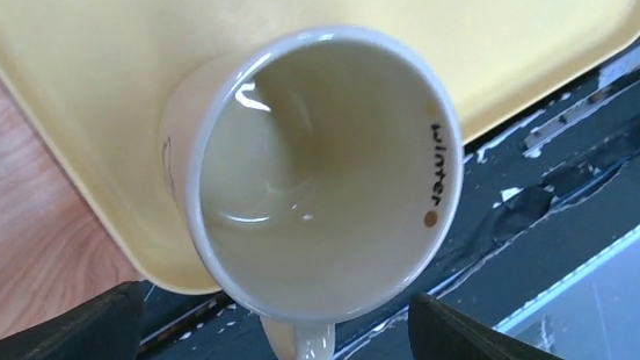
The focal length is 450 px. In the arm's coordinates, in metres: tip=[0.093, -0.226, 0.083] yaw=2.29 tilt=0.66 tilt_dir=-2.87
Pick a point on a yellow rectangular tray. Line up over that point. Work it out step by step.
Yellow rectangular tray: pixel (89, 41)
Where the gripper would land: (273, 299)
Offset right in the image ~ -0.054 m
Offset up in the image ~ 0.084 m
Image right, in the arm's axes = (cos(yaw), sin(yaw)) = (cos(2.29), sin(2.29)) = (-0.659, 0.752)
Image up, in the arm's axes = (-sin(yaw), cos(yaw)) = (-0.752, -0.659)
Move = offset right * image right + offset up * image up = -0.054 * (-0.659, 0.752) + 0.084 * (-0.752, -0.659) = (-0.028, -0.096) m
New position = tip + move = (0.093, -0.226) + (-0.028, -0.096) = (0.065, -0.322) m
Length of the move = sqrt((-0.028)**2 + (-0.096)**2) = 0.100 m
Lined up before the move (within 0.02 m)? 0.100 >= 0.02, so no
